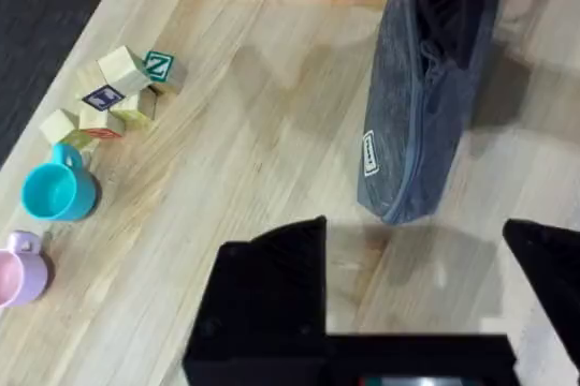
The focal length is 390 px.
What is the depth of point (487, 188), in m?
0.368
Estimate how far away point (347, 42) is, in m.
0.407
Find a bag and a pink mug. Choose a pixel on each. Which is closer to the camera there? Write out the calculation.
Bag: pixel (422, 98), depth: about 29.2 cm
Pink mug: pixel (16, 267), depth: about 36.7 cm
Compare the depths: 29.2 < 36.7
Answer: bag
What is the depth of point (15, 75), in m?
1.440
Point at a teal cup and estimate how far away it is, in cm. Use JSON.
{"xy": [59, 188], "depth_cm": 39.5}
